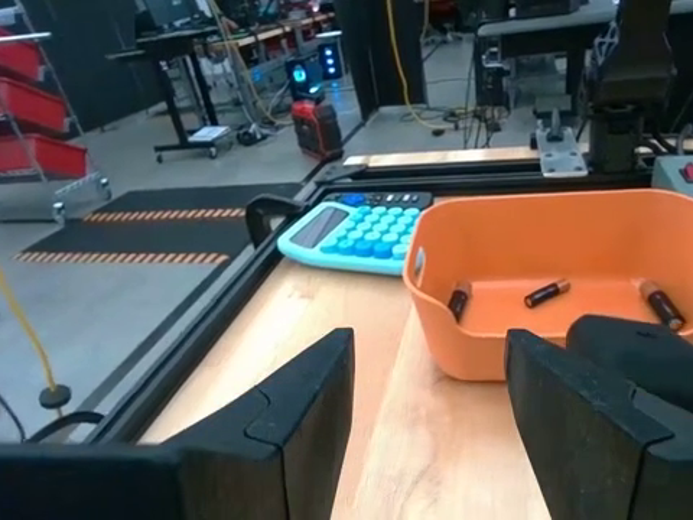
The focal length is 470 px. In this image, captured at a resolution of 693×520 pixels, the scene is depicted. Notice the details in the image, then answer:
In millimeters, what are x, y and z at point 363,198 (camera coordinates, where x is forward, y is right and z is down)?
(572, 22, -74)

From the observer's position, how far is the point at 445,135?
335.4cm

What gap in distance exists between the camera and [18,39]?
2.896 metres

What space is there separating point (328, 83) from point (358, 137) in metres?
1.648

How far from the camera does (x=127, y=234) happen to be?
283.3 cm

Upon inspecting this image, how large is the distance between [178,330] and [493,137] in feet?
7.789

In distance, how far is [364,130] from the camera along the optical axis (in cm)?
378.5

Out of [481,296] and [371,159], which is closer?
[481,296]

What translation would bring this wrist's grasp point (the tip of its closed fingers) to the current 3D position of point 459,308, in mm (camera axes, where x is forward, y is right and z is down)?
(262, 70, 19)

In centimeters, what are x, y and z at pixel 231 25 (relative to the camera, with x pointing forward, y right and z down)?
(398.4, -93.7, -194.0)

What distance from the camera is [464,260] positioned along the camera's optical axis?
392mm

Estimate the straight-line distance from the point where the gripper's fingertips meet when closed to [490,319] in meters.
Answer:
0.274

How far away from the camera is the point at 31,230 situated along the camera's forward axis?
3197mm

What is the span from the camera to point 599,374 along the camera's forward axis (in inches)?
2.94

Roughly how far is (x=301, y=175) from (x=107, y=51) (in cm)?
250.5

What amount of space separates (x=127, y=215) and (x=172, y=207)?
0.284m

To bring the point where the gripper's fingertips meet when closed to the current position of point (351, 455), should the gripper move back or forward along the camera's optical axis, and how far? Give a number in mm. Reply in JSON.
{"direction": "forward", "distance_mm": 179}

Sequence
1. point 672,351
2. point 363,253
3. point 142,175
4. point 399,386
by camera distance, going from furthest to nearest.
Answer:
point 142,175 > point 363,253 > point 399,386 > point 672,351

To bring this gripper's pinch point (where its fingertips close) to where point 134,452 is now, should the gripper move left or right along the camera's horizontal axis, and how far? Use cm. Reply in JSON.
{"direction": "left", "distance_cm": 3.7}

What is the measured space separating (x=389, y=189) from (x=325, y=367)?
1.743 ft

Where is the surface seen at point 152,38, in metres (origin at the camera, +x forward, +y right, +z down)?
(3.523, -1.386, -1.596)

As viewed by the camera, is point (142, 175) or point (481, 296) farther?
point (142, 175)

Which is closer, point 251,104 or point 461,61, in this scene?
point 251,104

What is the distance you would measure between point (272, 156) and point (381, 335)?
3.487 metres

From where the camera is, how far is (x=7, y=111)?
9.718 feet

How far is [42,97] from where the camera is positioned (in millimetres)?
3163

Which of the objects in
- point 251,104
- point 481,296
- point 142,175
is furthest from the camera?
point 251,104
